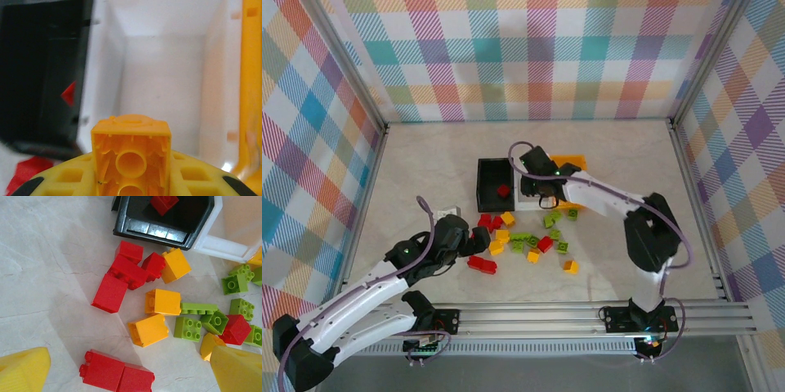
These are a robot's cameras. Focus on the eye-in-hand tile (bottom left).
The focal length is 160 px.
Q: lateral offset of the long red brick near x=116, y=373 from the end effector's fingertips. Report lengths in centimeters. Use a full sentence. The left-right offset of the long red brick near x=116, y=373 with respect to the end effector is 1.4 centimeters left.
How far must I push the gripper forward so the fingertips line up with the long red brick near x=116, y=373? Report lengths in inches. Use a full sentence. Looking down the gripper's axis, the fingertips are behind the long red brick near x=116, y=373 by 2.1 inches.
